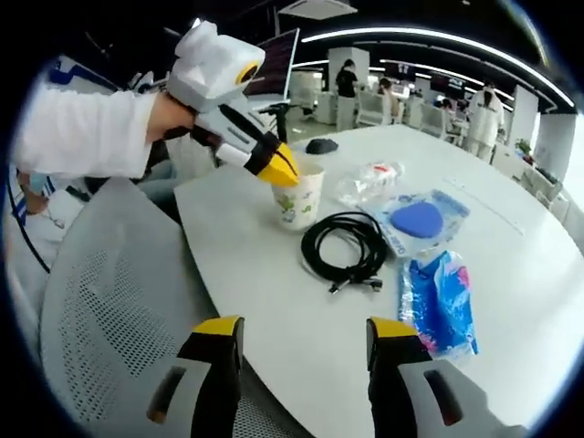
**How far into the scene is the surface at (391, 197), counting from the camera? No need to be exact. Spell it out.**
thirty-four centimetres

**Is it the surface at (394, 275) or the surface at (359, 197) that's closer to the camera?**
the surface at (394, 275)

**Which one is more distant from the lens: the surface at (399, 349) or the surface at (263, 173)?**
the surface at (263, 173)

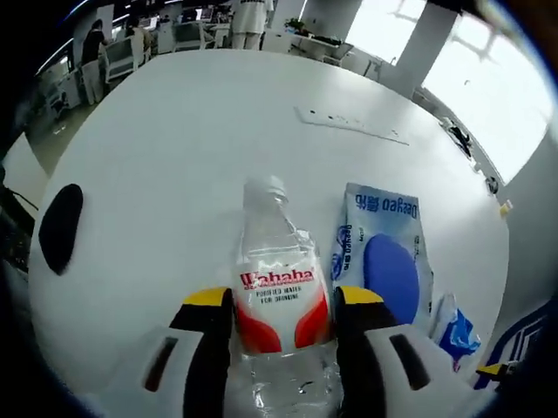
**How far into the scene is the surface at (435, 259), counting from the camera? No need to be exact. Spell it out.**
nineteen centimetres

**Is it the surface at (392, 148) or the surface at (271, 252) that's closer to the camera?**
the surface at (271, 252)

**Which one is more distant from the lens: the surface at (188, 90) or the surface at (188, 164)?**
the surface at (188, 90)

